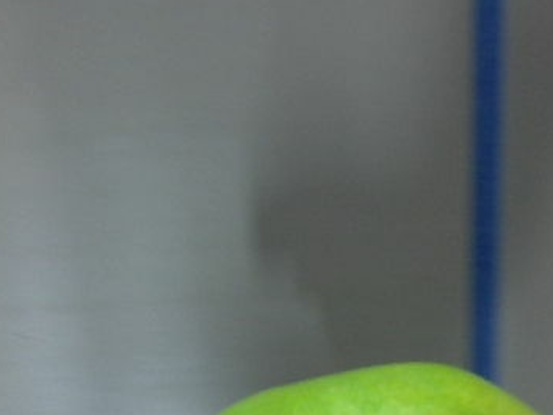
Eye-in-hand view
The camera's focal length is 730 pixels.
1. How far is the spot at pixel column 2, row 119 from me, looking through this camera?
Approximately 25.1 cm.
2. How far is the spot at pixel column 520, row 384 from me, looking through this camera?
Approximately 25.5 cm.
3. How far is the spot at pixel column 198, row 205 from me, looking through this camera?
Approximately 25.2 cm.
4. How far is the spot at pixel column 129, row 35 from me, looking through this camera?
Approximately 24.5 cm.
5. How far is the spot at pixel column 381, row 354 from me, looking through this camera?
Approximately 25.6 cm.
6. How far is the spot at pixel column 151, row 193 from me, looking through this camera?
Approximately 25.2 cm.
